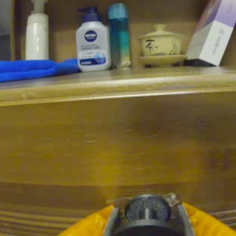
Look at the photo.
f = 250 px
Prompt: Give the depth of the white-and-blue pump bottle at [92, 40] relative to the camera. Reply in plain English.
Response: Estimated at 429 millimeters.

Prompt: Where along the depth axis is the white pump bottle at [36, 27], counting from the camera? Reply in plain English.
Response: It's 427 millimeters away.

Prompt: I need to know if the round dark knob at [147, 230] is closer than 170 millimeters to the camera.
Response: Yep.

